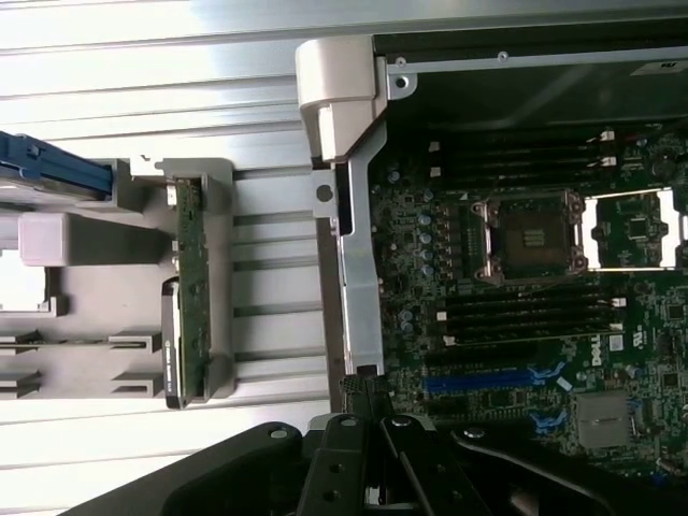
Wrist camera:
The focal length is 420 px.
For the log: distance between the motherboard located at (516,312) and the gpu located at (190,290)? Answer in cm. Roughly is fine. 26 cm
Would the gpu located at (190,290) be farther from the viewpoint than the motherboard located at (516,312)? nope
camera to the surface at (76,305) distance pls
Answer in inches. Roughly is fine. 14 in
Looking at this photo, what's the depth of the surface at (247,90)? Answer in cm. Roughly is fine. 37 cm
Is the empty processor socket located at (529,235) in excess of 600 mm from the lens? nope
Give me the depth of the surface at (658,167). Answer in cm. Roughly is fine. 35 cm
